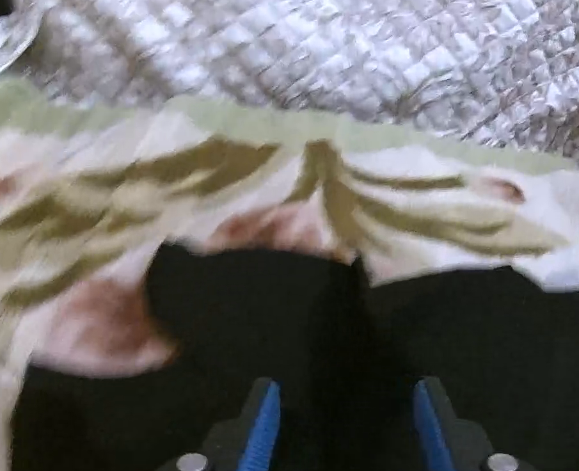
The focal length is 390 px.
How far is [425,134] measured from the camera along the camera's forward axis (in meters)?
0.38

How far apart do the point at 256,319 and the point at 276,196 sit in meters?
0.11

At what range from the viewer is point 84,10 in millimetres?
299

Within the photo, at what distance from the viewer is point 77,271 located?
7.53 inches

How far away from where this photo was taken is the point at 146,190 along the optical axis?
24.9cm

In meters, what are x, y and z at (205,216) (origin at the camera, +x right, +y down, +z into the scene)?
(-0.056, -0.013, 0.255)

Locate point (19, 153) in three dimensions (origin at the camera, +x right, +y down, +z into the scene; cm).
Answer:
(-22.0, -7.3, 26.0)

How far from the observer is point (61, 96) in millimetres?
361

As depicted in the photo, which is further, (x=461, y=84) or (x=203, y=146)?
(x=461, y=84)

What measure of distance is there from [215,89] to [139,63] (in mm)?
83

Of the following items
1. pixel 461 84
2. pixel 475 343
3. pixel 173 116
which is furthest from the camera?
pixel 461 84

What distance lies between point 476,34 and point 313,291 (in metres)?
0.34

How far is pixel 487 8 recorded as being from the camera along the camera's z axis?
1.086 ft

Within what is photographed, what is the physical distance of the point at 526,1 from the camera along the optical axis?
0.32m

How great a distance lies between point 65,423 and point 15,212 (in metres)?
0.13

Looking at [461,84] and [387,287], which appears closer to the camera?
[387,287]

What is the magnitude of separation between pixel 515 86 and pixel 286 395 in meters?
0.43

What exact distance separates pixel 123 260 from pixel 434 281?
0.592ft

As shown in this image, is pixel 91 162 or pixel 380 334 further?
pixel 91 162

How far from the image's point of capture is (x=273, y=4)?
0.33 meters

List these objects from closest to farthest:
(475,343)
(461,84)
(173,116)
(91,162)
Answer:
(475,343) → (91,162) → (173,116) → (461,84)

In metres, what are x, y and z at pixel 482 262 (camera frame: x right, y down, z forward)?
(0.131, 0.016, 0.246)

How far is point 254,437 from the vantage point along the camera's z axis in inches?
3.46
